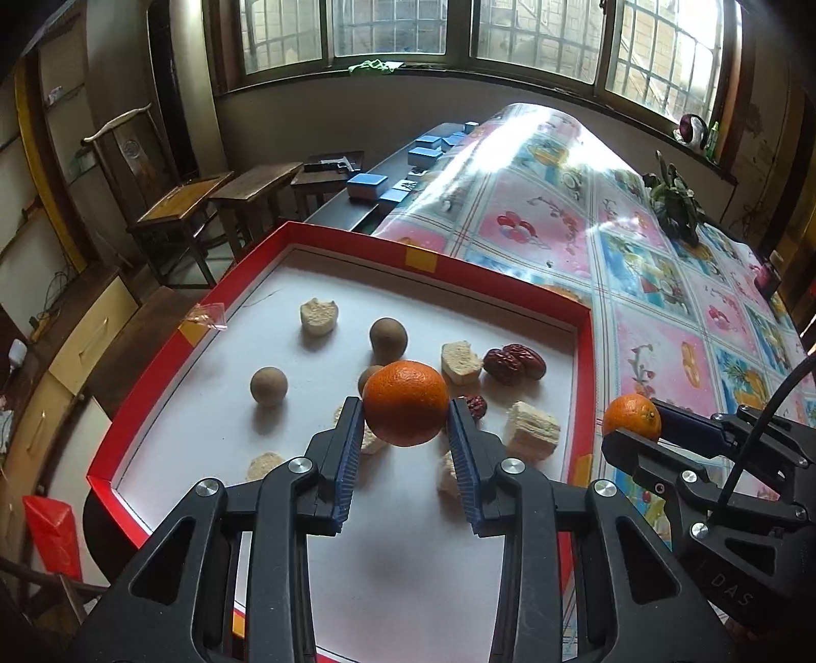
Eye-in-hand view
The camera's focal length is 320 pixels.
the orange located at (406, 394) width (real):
32 millimetres.
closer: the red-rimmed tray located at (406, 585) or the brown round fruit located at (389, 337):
The red-rimmed tray.
